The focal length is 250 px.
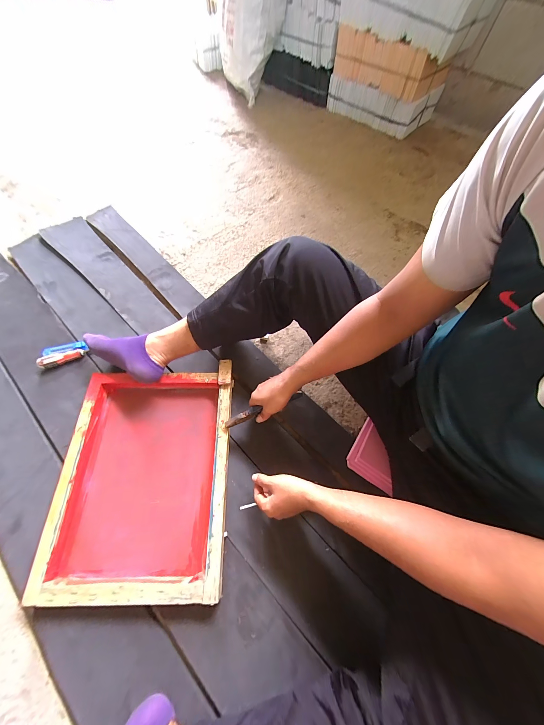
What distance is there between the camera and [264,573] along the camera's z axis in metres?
0.507

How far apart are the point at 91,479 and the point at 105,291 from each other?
1.807ft

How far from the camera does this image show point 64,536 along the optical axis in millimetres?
514

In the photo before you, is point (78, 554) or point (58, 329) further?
point (58, 329)

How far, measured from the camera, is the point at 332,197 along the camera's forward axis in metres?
1.005

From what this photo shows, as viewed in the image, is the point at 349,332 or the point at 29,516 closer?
the point at 349,332

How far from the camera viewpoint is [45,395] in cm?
63.9

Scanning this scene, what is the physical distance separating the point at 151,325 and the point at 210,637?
28.13 inches

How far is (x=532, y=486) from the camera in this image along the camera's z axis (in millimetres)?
247

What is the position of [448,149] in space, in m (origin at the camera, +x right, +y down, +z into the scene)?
(0.943, -1.138, 1.332)

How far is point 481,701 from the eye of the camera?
31.8cm

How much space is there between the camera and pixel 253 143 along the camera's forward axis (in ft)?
3.884

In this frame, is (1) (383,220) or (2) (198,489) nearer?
(2) (198,489)

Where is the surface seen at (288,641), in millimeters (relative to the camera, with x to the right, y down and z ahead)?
(30, 524, 468)

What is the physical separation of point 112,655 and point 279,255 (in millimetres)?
792

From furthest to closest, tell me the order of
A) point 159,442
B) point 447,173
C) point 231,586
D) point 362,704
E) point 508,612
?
point 447,173
point 159,442
point 231,586
point 362,704
point 508,612

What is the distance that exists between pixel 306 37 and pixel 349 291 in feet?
5.071

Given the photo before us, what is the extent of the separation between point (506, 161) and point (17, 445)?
0.944 m

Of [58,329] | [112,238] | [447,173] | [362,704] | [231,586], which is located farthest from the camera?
[447,173]

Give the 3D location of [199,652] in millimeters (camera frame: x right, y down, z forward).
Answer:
(-128, 511, 440)

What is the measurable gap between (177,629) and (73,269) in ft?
3.298

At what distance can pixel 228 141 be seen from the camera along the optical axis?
121.0cm

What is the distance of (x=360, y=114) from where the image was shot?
1203mm
